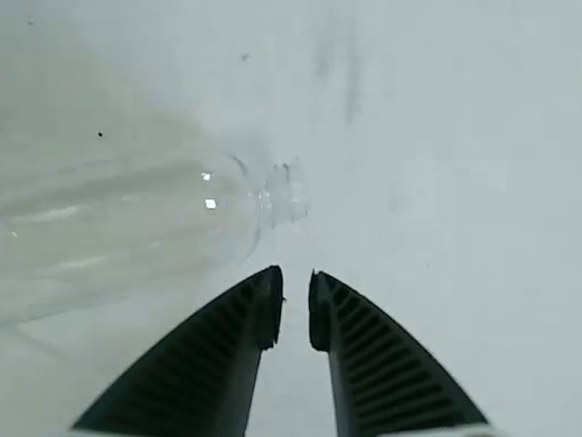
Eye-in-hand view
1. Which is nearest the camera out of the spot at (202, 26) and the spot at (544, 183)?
The spot at (202, 26).
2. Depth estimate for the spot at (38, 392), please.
Approximately 19.6 centimeters.
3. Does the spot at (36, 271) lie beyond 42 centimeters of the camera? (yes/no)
No.
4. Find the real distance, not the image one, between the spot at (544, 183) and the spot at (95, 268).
Approximately 17.6 centimeters.
